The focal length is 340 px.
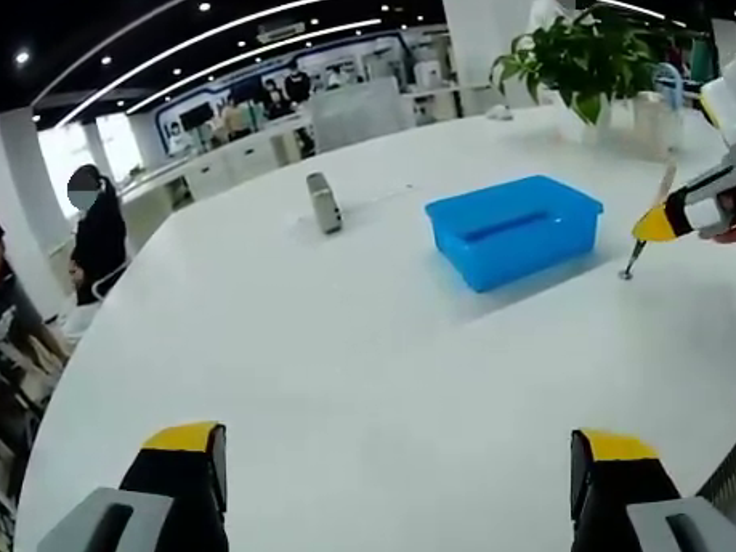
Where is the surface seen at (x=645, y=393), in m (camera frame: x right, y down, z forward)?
(0.190, 0.086, 0.166)

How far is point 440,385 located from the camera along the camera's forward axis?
23.7 centimetres

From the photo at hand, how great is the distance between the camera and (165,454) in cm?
7.6

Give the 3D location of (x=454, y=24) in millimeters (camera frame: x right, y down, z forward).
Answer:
(871, -2720, 2838)

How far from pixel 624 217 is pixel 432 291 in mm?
284

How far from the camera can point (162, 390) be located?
0.30 meters

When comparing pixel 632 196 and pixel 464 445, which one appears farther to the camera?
pixel 632 196

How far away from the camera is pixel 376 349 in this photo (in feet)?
0.94

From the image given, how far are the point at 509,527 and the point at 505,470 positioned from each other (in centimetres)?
3.8

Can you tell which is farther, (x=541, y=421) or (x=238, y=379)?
(x=238, y=379)

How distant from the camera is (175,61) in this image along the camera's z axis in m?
3.92

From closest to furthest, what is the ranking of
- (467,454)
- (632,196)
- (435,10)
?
(467,454), (632,196), (435,10)

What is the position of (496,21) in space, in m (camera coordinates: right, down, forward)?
(1.136, -2.376, 2.328)

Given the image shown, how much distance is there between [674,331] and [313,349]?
0.32 meters

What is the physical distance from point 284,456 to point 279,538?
2.57 inches

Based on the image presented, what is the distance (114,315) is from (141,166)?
530.5 cm

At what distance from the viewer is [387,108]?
5.090 ft

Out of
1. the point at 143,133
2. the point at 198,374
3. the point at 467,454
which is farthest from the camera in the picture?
the point at 143,133

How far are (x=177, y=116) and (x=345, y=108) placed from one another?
476.9cm

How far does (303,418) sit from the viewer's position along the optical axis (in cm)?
24.4

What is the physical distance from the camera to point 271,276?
0.44m

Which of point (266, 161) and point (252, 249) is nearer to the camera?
point (252, 249)

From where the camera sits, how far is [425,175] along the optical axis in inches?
24.58
